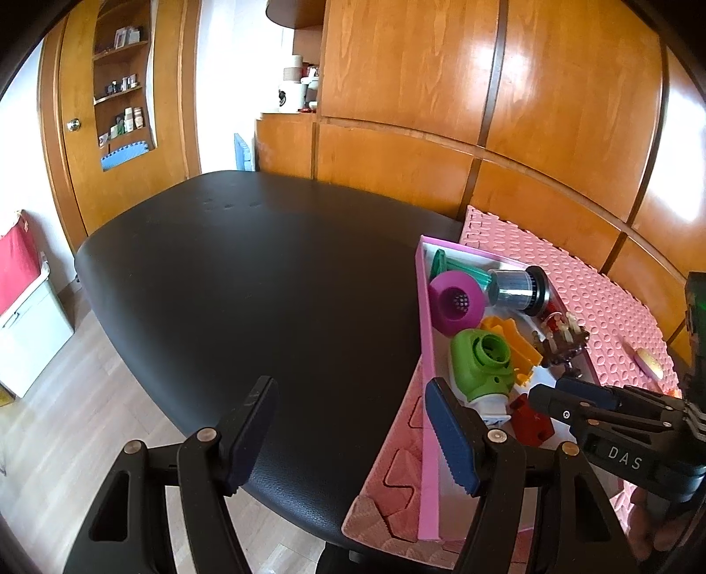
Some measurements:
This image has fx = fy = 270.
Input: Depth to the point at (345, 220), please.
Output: 45.6 cm
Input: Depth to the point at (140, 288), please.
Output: 30.4 cm
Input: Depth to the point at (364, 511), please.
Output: 13.0 cm
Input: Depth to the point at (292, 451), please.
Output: 17.5 cm
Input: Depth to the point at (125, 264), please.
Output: 34.4 cm
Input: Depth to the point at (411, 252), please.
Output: 39.2 cm
